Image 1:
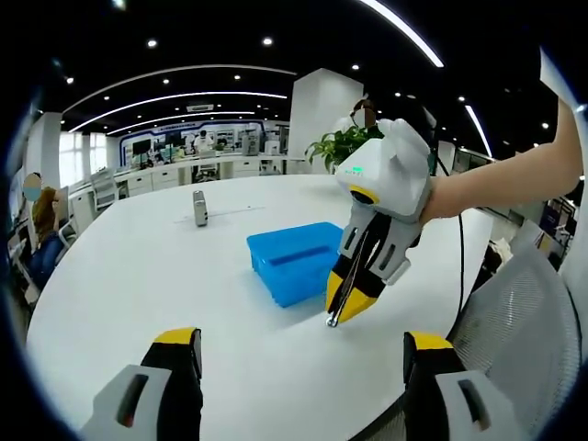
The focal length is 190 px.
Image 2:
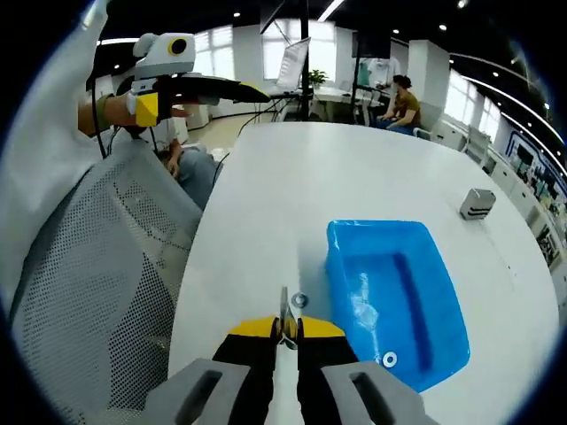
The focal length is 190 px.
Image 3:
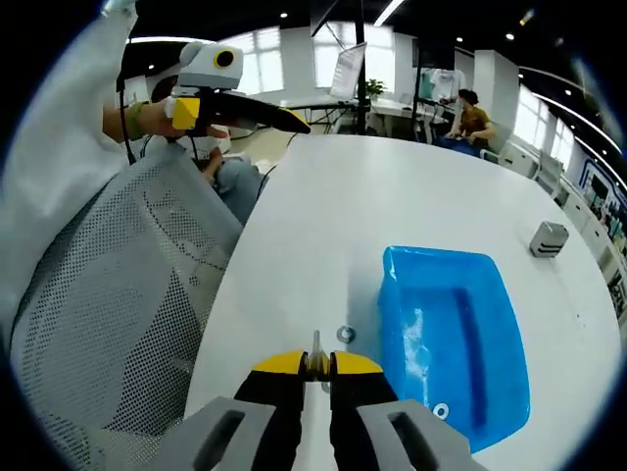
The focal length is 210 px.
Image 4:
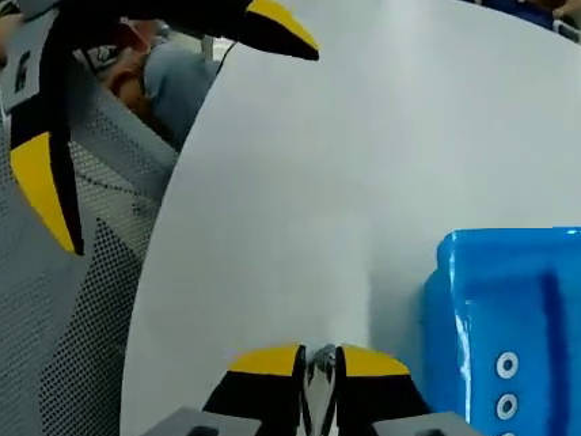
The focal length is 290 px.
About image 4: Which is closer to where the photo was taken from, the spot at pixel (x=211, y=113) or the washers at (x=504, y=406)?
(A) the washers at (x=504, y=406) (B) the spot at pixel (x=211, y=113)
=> A
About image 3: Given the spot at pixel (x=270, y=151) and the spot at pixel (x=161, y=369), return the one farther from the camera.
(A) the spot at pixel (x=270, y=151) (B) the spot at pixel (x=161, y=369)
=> A
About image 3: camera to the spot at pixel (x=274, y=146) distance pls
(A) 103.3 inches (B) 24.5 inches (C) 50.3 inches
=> A
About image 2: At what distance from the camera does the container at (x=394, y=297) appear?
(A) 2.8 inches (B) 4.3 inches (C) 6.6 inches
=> C
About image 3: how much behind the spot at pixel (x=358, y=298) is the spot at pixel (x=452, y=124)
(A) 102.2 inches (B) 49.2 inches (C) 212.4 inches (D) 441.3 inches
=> B
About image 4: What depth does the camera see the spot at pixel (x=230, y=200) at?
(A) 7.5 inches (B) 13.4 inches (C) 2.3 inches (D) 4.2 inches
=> A
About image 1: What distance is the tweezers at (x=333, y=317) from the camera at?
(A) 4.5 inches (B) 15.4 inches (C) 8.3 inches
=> C
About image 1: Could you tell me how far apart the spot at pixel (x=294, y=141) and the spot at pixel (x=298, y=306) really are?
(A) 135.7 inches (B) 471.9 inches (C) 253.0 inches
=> A
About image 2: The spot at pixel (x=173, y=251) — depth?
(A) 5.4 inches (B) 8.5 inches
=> B
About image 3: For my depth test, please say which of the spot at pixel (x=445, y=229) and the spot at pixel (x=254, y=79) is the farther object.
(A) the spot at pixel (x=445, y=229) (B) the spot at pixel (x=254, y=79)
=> B
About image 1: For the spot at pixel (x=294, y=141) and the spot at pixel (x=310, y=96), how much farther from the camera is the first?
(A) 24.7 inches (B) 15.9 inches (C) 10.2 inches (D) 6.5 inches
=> A
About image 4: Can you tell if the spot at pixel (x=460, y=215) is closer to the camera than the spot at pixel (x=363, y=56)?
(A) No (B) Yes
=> B
